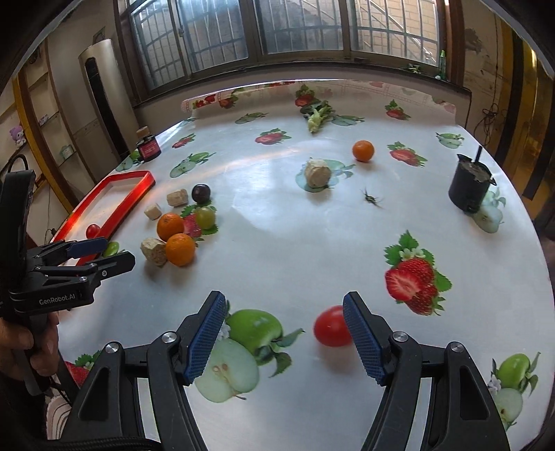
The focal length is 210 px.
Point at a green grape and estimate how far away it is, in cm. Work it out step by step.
Location: (205, 215)
Opposite edges: (205, 206), (205, 229)
Span in pixels = 229 - 206 = 23 px
Physical span ≈ 2.7 cm
Distance from the camera = focal length * physical span / span in pixels = 210 * 2.7 / 23 = 24.7 cm
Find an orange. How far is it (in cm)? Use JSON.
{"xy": [180, 246], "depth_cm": 20.4}
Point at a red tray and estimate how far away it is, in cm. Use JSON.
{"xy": [145, 182], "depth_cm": 32.7}
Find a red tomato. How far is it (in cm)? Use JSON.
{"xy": [330, 326], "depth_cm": 13.8}
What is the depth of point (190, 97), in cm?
133.9
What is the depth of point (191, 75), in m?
1.279
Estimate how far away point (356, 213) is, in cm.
23.8
